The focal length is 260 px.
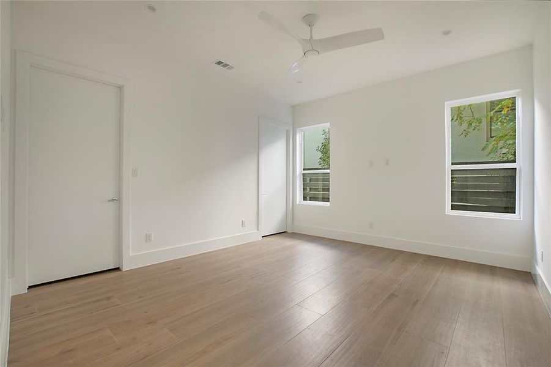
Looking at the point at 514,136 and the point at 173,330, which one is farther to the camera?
the point at 514,136

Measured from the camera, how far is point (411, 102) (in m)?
4.26

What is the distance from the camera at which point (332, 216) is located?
524cm

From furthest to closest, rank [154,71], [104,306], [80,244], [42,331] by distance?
1. [154,71]
2. [80,244]
3. [104,306]
4. [42,331]

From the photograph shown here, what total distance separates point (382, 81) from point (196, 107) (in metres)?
3.21

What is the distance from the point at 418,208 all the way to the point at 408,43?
247cm

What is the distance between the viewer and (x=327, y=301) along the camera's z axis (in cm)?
248

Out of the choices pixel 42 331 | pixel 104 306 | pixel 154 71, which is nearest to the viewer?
pixel 42 331

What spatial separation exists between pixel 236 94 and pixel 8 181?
3316 mm

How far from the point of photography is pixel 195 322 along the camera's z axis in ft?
6.94

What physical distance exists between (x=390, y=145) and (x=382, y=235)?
62.8 inches

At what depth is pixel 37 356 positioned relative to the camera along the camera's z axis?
1.70 meters

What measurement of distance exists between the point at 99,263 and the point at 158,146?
168cm

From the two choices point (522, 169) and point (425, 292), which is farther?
point (522, 169)

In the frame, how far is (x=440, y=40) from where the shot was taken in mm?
3168

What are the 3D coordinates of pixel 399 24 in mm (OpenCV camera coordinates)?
(1380, -1773, 2867)

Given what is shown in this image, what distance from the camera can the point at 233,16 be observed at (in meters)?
2.75

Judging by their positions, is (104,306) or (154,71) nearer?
(104,306)

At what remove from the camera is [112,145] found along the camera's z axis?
130 inches

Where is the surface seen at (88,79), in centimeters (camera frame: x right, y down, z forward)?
(-226, -126, 310)

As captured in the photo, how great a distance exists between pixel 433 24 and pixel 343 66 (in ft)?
4.10

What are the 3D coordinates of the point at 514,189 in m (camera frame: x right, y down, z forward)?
(3.30, 0.09, 3.55)

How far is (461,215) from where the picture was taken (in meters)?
3.81
